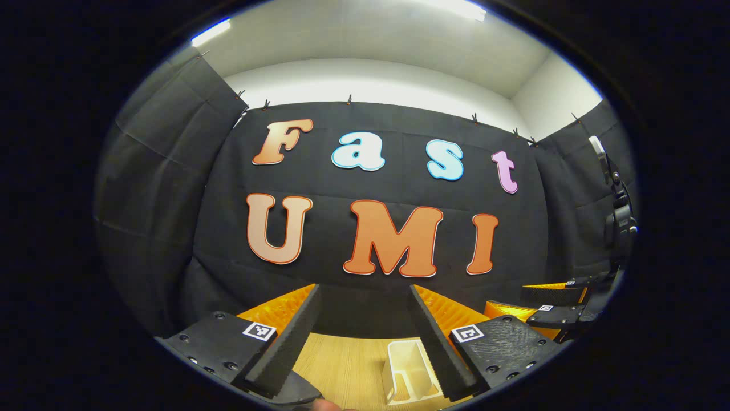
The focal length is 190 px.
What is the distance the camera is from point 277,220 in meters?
0.713

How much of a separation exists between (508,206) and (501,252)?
0.886 feet

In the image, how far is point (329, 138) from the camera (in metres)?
0.785

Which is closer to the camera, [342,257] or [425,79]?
[342,257]

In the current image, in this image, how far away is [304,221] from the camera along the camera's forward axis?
2.333 ft

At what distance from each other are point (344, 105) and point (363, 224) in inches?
28.15

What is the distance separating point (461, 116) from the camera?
34.53 inches

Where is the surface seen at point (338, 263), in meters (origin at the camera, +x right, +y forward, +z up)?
(-0.100, 0.700, -0.237)

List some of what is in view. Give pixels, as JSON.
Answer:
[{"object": "white slotted bookshelf rack", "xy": [408, 371]}, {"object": "wooden table", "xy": [343, 365]}]

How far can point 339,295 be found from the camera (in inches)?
26.94

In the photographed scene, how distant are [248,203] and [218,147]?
491 mm

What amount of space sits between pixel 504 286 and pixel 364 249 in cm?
70.5

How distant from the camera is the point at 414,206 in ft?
2.431

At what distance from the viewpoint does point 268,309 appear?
92 mm

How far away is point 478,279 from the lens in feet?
2.100

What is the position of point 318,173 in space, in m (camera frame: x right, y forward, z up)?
(-0.192, 0.751, 0.182)
